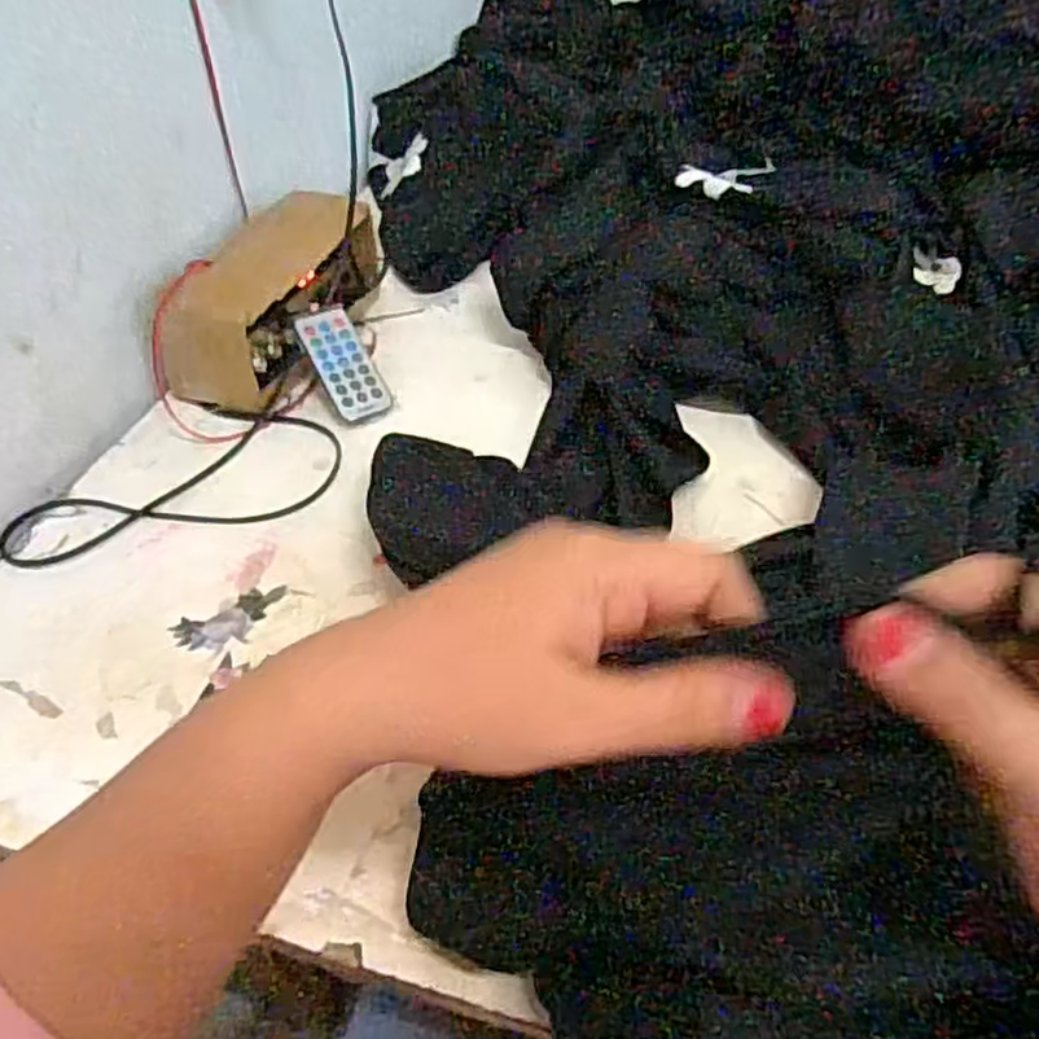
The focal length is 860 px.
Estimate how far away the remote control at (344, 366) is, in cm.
59.7
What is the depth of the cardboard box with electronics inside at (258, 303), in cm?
62.2
